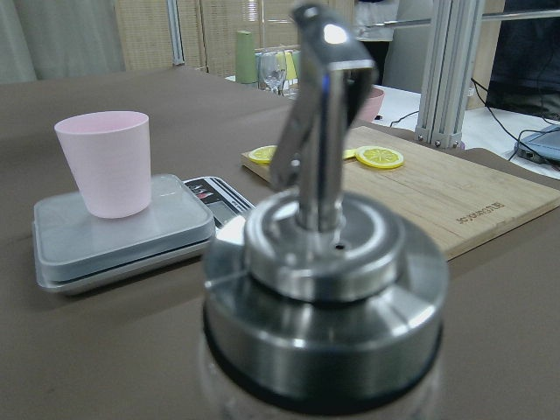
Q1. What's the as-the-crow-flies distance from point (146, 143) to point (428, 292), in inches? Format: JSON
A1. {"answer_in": 12.3}

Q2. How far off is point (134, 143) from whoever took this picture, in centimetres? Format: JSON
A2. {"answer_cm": 34.1}

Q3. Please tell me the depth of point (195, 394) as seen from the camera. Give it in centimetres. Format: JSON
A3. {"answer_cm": 24.8}

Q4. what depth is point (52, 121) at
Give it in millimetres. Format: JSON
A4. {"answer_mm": 851}

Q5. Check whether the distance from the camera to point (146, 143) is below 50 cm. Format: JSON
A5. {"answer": true}

